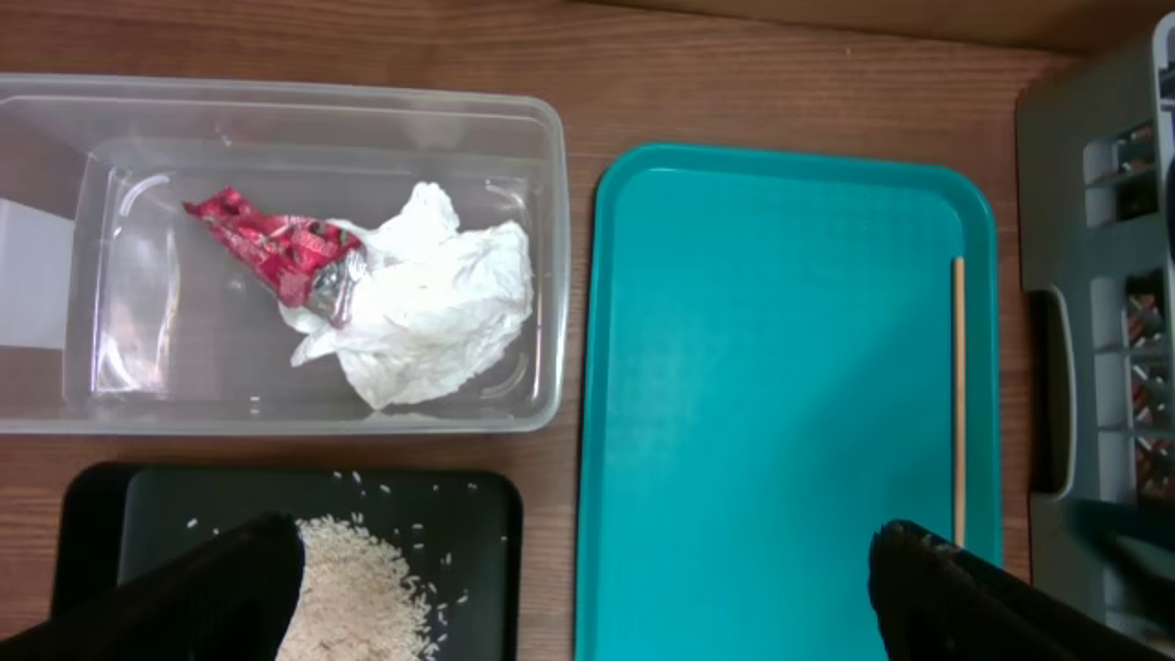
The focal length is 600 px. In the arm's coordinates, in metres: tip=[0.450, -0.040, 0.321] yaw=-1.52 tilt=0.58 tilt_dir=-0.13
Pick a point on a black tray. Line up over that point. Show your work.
Black tray: pixel (133, 505)
Going straight down, the gripper lands at: (532, 433)
Error right in the image ≈ -0.259 m
Error up in the image ≈ -0.050 m
Image right, in the arm's axes = (cos(yaw), sin(yaw)) = (cos(-1.52), sin(-1.52)) = (0.051, -0.999)
Image up, in the arm's axes = (-sin(yaw), cos(yaw)) = (0.999, 0.051)
Move = error right × image right + error up × image up = -0.259 × (0.051, -0.999) + (-0.050) × (0.999, 0.051) = (-0.063, 0.256) m
New position = tip + move = (0.450, -0.040) + (-0.063, 0.256) = (0.387, 0.216) m
Distance to move = √((-0.063)² + 0.256²) = 0.264 m
Lined up before moving (within 0.02 m)? 0.264 ≥ 0.02, so no
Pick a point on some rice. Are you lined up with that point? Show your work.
Rice: pixel (360, 616)
Going straight down, the gripper lands at: (532, 433)
Error right in the image ≈ -0.109 m
Error up in the image ≈ -0.119 m
Image right, in the arm's axes = (cos(yaw), sin(yaw)) = (cos(-1.52), sin(-1.52)) = (0.051, -0.999)
Image up, in the arm's axes = (-sin(yaw), cos(yaw)) = (0.999, 0.051)
Move = error right × image right + error up × image up = -0.109 × (0.051, -0.999) + (-0.119) × (0.999, 0.051) = (-0.124, 0.103) m
New position = tip + move = (0.450, -0.040) + (-0.124, 0.103) = (0.326, 0.063) m
Distance to move = √((-0.124)² + 0.103²) = 0.161 m
Lined up (within 0.02 m)? 0.161 ≥ 0.02, so no
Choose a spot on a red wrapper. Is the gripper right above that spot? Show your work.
Red wrapper: pixel (290, 248)
Going straight down, the gripper lands at: (532, 433)
Error right in the image ≈ -0.150 m
Error up in the image ≈ 0.113 m
Image right, in the arm's axes = (cos(yaw), sin(yaw)) = (cos(-1.52), sin(-1.52)) = (0.051, -0.999)
Image up, in the arm's axes = (-sin(yaw), cos(yaw)) = (0.999, 0.051)
Move = error right × image right + error up × image up = -0.150 × (0.051, -0.999) + 0.113 × (0.999, 0.051) = (0.105, 0.156) m
New position = tip + move = (0.450, -0.040) + (0.105, 0.156) = (0.555, 0.116) m
Distance to move = √(0.105² + 0.156²) = 0.188 m
Lined up (within 0.02 m)? 0.188 ≥ 0.02, so no
